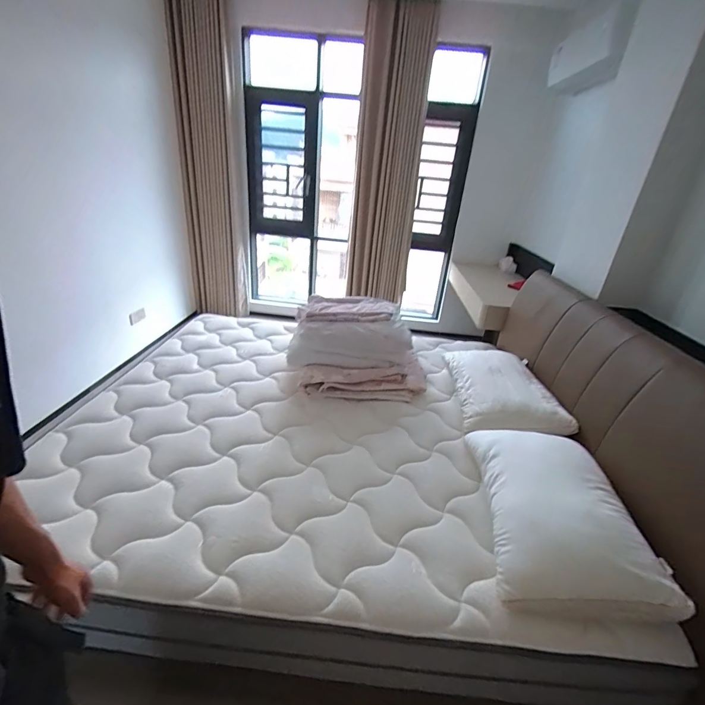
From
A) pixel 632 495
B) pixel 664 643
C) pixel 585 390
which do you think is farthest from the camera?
pixel 585 390

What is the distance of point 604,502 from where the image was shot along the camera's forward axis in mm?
997

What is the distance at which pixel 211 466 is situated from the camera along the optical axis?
125.8cm

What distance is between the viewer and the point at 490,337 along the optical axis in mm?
2352

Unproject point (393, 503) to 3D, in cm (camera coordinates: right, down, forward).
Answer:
(13.0, 48.4, 117.7)

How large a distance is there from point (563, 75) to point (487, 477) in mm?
2094

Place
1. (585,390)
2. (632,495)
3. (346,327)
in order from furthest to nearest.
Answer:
(346,327), (585,390), (632,495)

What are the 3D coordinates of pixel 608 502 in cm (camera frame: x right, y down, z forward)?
(69.7, 40.9, 100.1)

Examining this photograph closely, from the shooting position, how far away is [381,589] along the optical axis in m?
0.928

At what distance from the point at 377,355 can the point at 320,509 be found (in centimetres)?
77.2

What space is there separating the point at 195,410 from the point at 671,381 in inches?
65.81

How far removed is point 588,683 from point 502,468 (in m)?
0.516

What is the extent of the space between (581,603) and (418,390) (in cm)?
98.1

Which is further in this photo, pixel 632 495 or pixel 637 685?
pixel 632 495

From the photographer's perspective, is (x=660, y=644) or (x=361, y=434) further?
(x=361, y=434)

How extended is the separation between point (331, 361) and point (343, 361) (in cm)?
5.7

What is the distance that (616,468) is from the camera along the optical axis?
1238 millimetres

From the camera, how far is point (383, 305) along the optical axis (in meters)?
1.946

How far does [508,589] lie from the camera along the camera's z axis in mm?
880

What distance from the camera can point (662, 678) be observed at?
0.849m

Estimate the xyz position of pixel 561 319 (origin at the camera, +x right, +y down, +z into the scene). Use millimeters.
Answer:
(963, -152, 1695)

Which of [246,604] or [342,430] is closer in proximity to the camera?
[246,604]

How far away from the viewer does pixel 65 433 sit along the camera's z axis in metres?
1.315
